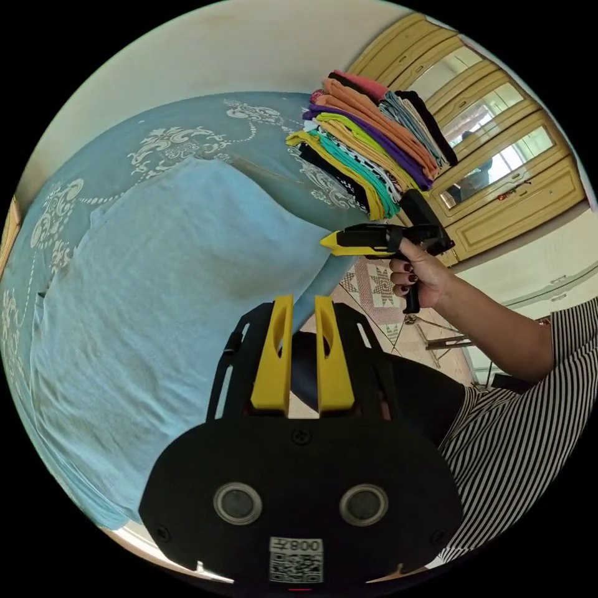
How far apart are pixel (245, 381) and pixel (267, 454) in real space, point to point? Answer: 1.3 in
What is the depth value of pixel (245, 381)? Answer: 2.7 in
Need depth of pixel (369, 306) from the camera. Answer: 44.1 in
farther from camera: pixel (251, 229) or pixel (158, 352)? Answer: pixel (251, 229)
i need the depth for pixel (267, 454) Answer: 1.6 in
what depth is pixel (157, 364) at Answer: 6.7 in
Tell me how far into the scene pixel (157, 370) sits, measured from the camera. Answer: 6.6 in
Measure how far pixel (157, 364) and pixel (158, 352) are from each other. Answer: 0.6 in
